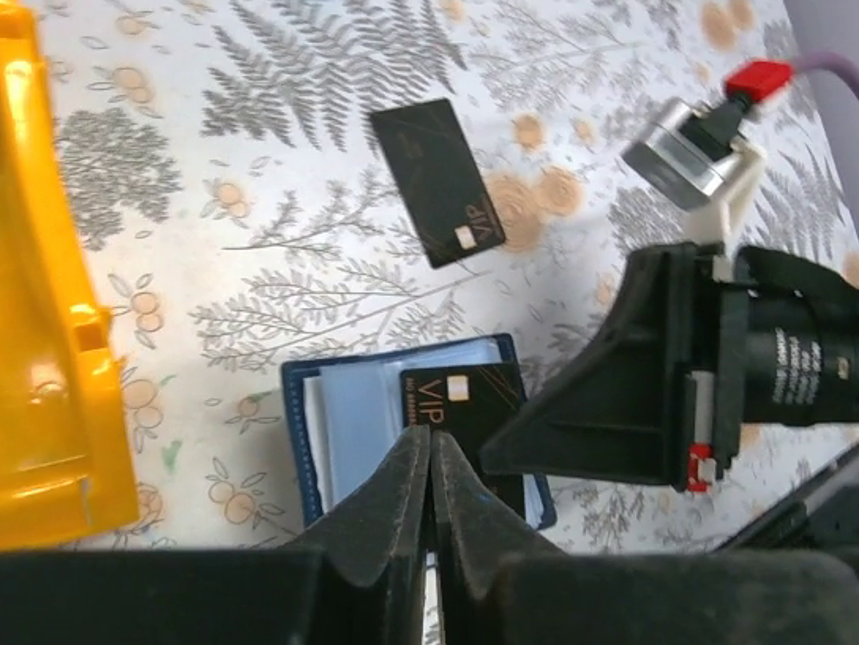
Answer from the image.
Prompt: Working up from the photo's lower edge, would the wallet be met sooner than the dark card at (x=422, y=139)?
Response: Yes.

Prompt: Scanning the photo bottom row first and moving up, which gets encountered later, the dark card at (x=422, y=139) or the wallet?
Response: The dark card.

